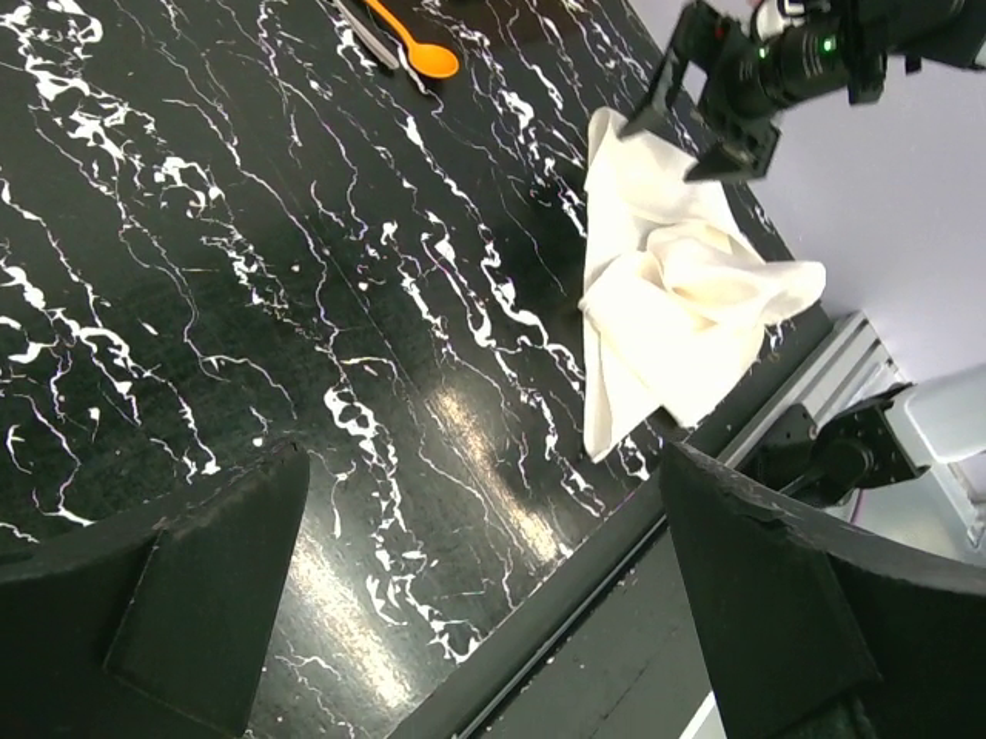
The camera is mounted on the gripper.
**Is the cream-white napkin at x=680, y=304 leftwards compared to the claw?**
Nope

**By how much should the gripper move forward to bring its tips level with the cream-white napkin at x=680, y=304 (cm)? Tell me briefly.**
Approximately 28.9 centimetres.

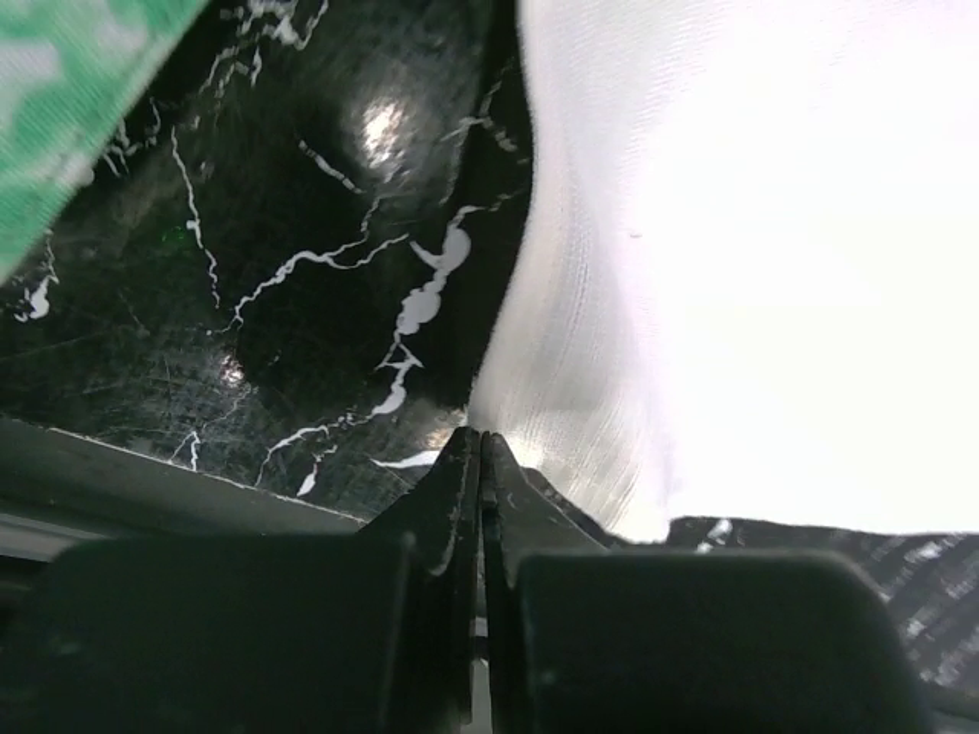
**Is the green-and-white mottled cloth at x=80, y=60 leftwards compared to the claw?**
Yep

